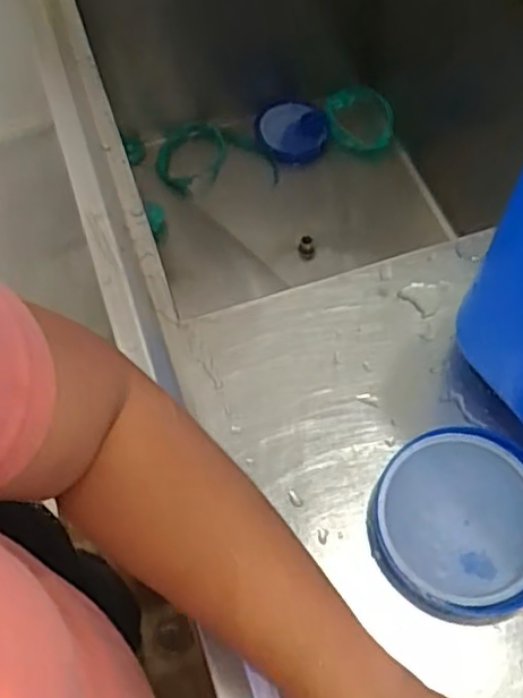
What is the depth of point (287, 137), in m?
1.127
